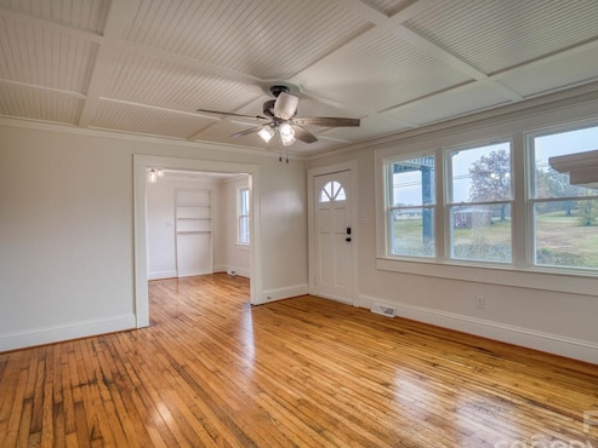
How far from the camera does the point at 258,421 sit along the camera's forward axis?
7.31 feet

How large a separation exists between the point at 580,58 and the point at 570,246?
5.27 ft

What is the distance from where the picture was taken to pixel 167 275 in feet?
26.7

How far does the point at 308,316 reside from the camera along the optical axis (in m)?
4.56

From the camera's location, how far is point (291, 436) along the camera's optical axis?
2060 mm

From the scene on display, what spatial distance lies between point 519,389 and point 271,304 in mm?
3506

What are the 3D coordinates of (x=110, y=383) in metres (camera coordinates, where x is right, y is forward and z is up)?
(-1.55, 2.89, -1.33)

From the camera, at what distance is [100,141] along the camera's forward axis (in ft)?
13.6

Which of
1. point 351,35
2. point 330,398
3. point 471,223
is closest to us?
point 351,35

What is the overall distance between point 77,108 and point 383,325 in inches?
160

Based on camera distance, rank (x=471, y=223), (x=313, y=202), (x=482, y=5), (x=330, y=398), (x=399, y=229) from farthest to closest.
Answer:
(x=313, y=202), (x=399, y=229), (x=471, y=223), (x=330, y=398), (x=482, y=5)

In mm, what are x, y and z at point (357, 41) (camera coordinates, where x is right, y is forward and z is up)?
(380, 2130, 1174)

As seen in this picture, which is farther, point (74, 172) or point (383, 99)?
point (74, 172)

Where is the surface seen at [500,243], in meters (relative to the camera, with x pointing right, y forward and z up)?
(2.15, 3.42, -0.21)

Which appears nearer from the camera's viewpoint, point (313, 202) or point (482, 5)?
point (482, 5)

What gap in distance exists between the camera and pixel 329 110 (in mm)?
3484

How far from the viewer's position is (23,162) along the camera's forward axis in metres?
3.78

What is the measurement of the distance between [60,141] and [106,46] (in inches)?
89.7

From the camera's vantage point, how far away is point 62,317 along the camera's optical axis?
3.93 metres

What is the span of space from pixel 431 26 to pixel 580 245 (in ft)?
7.89

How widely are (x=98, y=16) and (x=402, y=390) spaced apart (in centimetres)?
313

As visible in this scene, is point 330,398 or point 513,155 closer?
point 330,398

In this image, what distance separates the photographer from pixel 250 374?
2.92 meters
